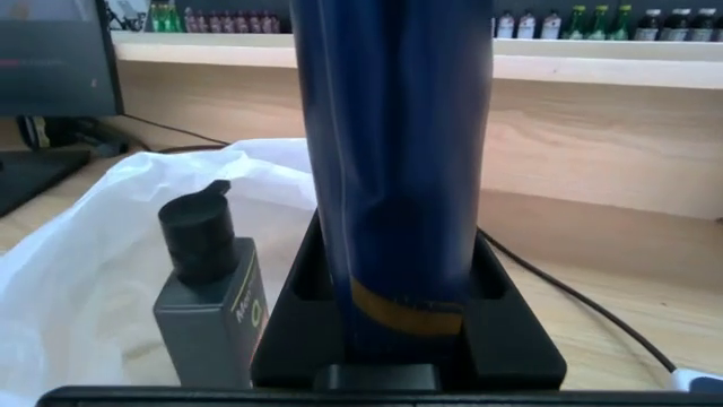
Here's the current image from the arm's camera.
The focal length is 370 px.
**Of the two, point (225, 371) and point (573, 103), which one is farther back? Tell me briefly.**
Point (573, 103) is further away.

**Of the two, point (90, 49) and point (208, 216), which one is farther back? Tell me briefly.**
Point (90, 49) is further away.

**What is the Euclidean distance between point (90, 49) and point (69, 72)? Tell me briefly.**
Roughly 37 millimeters.

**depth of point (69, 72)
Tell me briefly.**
Close to 404 millimeters.

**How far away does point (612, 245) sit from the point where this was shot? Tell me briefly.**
Depth: 360 millimeters.

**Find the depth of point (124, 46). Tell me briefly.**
It's 412 millimeters away.

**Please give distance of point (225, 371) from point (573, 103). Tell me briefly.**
Estimated: 401 millimeters.

